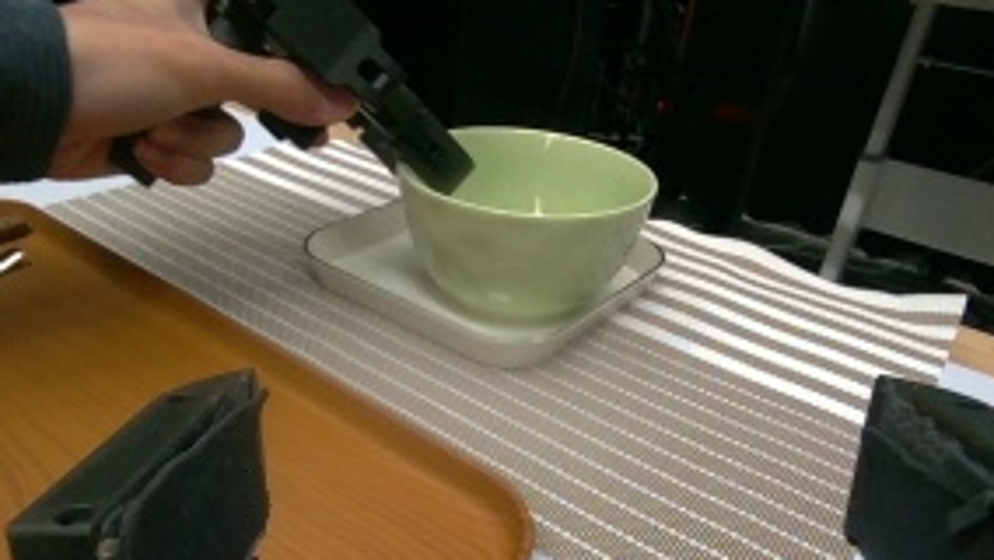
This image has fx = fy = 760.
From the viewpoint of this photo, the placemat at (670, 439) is 30.0 centimetres away.
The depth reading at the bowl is 31.1 centimetres.
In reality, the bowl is 10.3 centimetres wide.
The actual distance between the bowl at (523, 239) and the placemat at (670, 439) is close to 10.0 centimetres.
